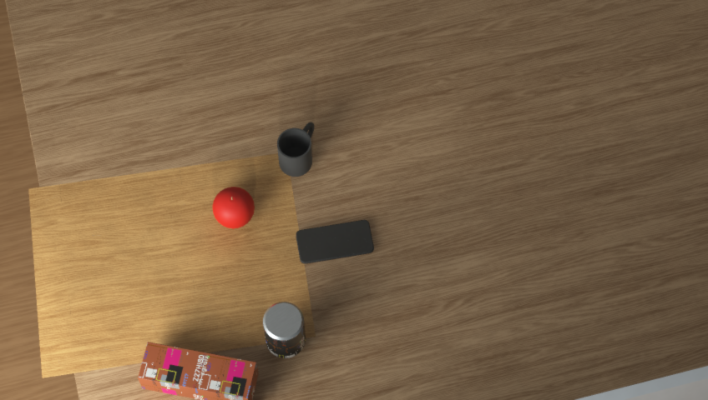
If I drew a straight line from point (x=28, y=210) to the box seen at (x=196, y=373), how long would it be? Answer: ~1.34m
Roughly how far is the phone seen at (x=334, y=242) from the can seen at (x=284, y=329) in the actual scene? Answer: Estimated: 0.25m.
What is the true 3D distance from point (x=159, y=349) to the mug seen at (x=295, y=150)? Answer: Around 0.50m.
